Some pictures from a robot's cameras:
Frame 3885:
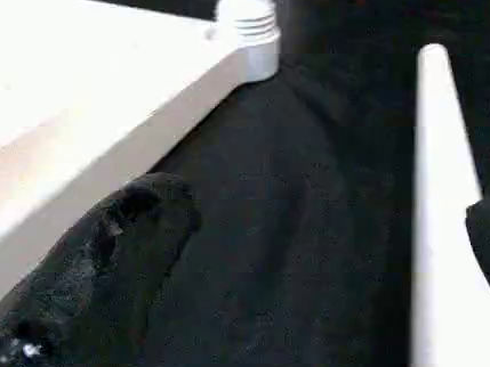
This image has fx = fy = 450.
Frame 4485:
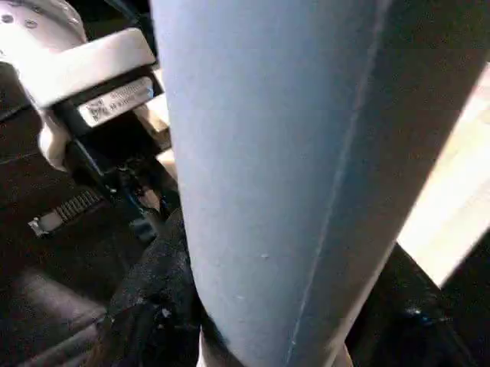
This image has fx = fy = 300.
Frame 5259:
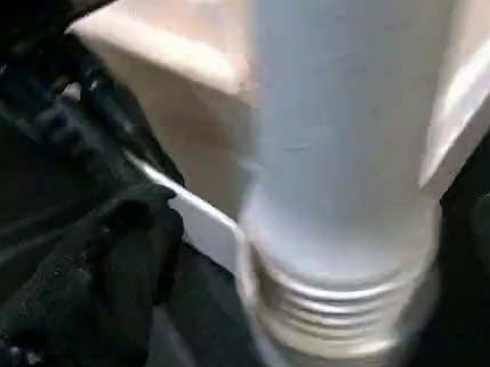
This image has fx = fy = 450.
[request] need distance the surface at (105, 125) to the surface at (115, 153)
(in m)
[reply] About 0.013 meters
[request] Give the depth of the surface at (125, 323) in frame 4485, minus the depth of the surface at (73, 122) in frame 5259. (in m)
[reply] -0.133 meters
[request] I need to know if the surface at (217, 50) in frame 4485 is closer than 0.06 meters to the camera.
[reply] Yes
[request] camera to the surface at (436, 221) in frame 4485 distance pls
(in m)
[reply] About 0.201 meters
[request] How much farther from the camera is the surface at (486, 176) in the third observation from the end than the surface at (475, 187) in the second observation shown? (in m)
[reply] 0.077 meters
